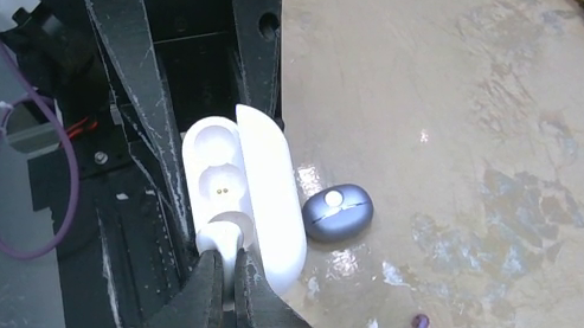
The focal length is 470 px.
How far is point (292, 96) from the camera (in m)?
0.501
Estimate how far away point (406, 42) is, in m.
0.510
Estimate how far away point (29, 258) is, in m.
0.456
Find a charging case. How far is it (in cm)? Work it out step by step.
Pixel: (237, 162)
Opposite edges: (192, 211), (297, 192)
Size in the image = √((297 − 192)² + (211 − 192)²) = 107 px
Physical size ≈ 3.7 cm
Depth = focal length × physical size ÷ size in the image = 470 × 3.7 ÷ 107 = 16.3 cm
